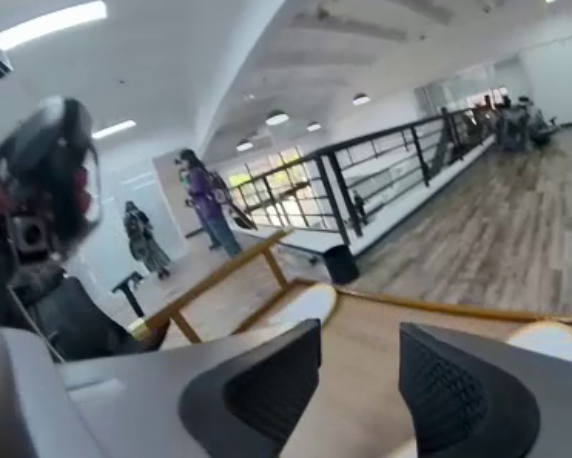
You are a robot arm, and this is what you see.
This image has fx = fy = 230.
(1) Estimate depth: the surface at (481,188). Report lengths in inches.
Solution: 80.0 in
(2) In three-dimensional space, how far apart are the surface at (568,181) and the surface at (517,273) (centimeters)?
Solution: 166.4 cm
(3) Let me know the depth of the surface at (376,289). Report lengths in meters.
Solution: 1.464 m
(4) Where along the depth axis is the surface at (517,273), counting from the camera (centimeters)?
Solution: 86.3 cm
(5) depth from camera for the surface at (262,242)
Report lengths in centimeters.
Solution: 55.9 cm
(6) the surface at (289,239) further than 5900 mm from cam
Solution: No
